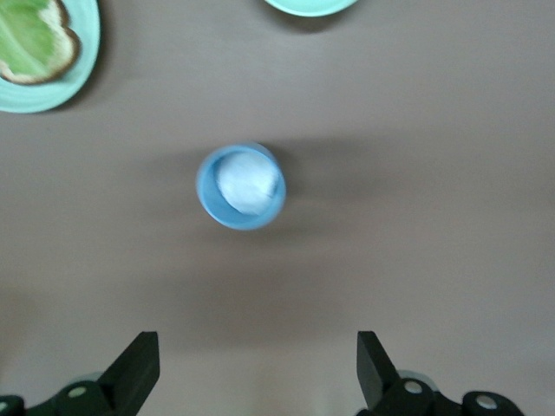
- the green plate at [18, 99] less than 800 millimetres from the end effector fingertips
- yes
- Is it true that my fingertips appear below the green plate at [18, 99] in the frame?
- yes
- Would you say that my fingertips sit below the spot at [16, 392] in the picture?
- no
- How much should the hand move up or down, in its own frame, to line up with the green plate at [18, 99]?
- 168 millimetres up
